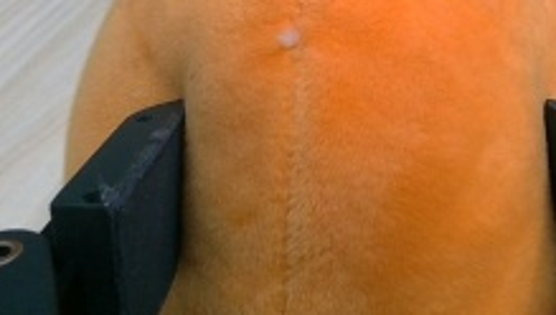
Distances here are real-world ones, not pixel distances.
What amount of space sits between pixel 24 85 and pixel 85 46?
0.086 ft

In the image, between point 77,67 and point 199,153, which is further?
point 77,67

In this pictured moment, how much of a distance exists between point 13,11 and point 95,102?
156 millimetres

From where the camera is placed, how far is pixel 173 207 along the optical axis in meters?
0.078

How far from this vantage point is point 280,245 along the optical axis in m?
0.070

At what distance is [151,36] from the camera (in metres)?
0.092

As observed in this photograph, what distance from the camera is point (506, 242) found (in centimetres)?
7.3

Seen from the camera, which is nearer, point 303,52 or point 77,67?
point 303,52

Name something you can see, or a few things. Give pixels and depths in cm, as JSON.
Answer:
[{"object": "orange plush", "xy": [338, 140], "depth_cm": 7.0}]

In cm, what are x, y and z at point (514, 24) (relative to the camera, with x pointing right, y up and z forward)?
(3.8, 2.1, 8.3)

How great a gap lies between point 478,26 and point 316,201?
3.6 cm

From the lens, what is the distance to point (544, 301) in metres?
0.077

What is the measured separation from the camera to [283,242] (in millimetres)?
70

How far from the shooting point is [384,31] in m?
0.073

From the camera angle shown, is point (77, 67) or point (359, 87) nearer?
point (359, 87)

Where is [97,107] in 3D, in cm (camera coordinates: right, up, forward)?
(-3.1, 0.9, 9.8)

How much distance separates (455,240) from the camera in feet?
0.230
